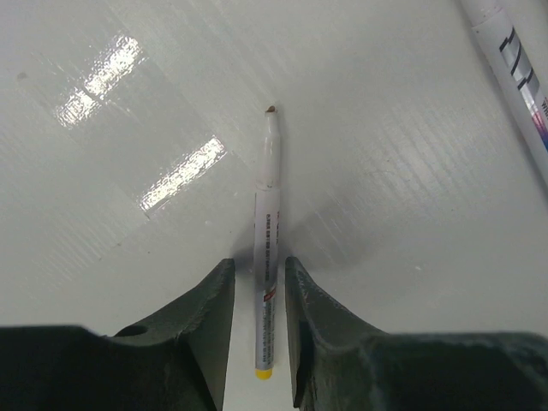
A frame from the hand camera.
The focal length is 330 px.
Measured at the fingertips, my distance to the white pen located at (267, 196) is 3.2 cm.
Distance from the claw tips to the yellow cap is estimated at 5.7 cm.
